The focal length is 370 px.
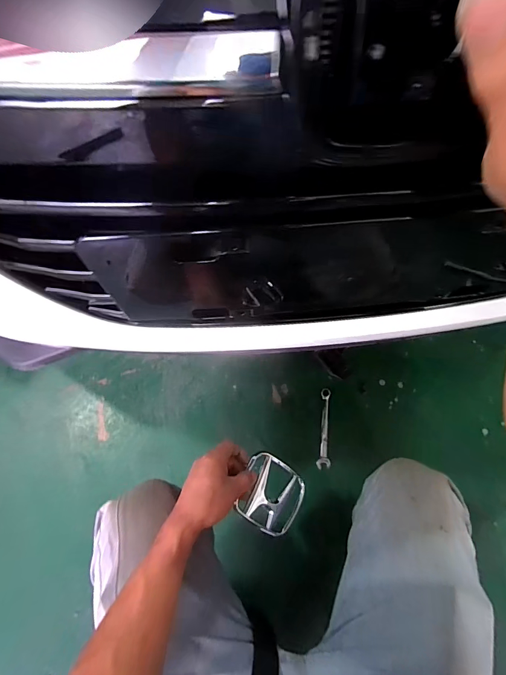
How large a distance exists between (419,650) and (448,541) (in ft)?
0.426

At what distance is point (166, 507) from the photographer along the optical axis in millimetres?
506

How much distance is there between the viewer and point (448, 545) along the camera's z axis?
0.484m

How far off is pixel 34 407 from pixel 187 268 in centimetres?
58.3

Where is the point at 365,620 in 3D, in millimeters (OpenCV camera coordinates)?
(143, 359, 469)

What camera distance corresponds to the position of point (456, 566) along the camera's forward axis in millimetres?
462

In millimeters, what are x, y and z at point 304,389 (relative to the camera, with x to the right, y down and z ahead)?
(121, 122, 876)

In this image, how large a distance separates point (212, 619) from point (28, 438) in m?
0.647

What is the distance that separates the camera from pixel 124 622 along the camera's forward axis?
0.373 meters

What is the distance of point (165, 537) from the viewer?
0.431 m

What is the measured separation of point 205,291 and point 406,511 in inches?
17.63

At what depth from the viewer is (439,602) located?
0.437 m

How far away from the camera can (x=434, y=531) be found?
1.634ft

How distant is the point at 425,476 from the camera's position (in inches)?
22.44

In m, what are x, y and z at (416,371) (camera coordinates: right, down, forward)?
(0.380, 0.079, 0.857)

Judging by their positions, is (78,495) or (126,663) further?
(78,495)

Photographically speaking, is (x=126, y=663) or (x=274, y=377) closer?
(x=126, y=663)

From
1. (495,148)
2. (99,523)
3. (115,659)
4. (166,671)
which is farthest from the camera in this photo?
(99,523)

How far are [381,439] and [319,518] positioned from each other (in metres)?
0.224

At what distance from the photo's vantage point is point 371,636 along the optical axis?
448mm

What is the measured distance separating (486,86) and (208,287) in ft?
1.696

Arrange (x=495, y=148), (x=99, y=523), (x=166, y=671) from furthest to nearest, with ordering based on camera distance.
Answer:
(x=99, y=523) → (x=166, y=671) → (x=495, y=148)

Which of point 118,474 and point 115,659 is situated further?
point 118,474
